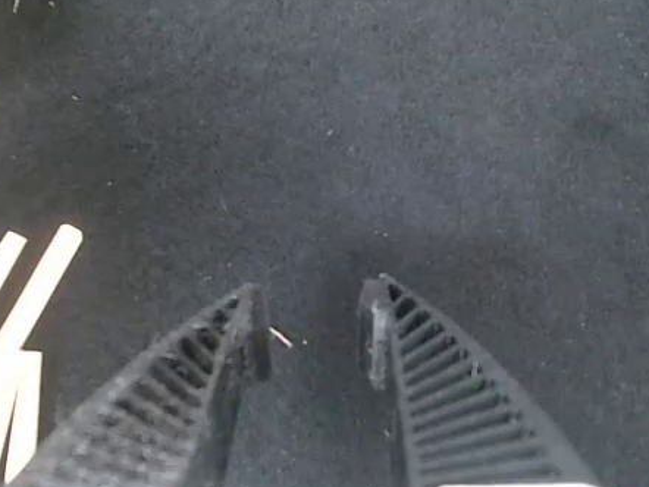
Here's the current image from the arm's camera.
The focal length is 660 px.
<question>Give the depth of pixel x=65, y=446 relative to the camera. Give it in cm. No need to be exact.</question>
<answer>Estimated at 9cm.</answer>
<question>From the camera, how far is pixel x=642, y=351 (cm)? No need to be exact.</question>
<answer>15cm from the camera.</answer>
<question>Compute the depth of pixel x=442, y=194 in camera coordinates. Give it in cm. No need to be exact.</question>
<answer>16cm.</answer>
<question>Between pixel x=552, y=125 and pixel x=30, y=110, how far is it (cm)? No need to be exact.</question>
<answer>13cm</answer>
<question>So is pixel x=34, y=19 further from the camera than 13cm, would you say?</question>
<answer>Yes.</answer>
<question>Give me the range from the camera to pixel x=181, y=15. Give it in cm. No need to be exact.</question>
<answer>Somewhere near 17cm.</answer>
